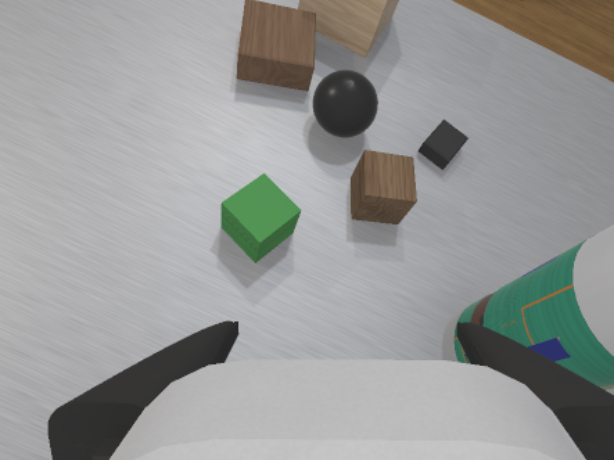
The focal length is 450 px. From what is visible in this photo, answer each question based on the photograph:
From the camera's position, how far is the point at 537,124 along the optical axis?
349mm

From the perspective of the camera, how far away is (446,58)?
1.187ft

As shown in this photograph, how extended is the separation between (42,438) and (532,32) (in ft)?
6.576

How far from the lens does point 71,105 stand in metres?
0.280

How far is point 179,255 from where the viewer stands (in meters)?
0.252

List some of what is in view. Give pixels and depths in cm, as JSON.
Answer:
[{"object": "block", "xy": [442, 144], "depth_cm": 30.4}, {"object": "ball", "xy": [345, 103], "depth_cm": 27.1}, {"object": "cube", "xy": [383, 187], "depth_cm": 25.7}]

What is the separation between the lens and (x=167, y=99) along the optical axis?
0.967 feet

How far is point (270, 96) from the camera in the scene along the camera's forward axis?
0.311 meters

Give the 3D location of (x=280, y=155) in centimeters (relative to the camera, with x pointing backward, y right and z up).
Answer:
(-29.2, -1.6, 4.8)

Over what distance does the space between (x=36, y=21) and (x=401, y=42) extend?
0.257 meters

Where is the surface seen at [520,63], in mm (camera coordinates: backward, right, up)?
(-378, 186, 146)

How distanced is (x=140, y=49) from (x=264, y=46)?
8.3cm

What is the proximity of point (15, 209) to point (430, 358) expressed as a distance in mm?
237

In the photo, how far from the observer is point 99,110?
11.11 inches

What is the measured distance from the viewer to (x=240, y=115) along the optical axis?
0.983 feet
